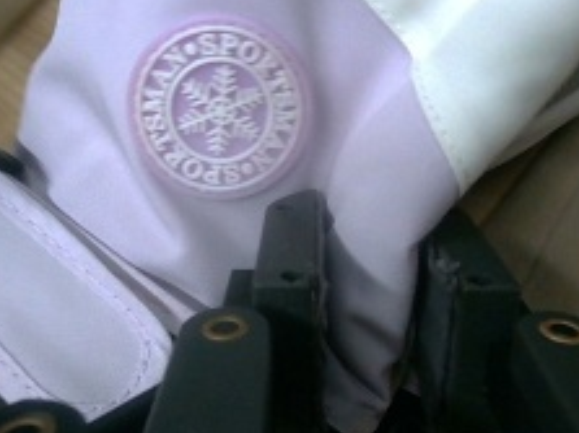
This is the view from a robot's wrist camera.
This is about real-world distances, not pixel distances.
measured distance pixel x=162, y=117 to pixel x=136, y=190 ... 14 millimeters.
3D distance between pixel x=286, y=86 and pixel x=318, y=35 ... 9 millimeters.
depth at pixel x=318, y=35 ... 88 millimeters.
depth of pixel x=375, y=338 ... 90 millimeters.
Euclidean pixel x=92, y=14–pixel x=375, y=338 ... 70 millimeters.
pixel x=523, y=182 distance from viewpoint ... 127 millimeters.
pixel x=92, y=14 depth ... 93 millimeters.
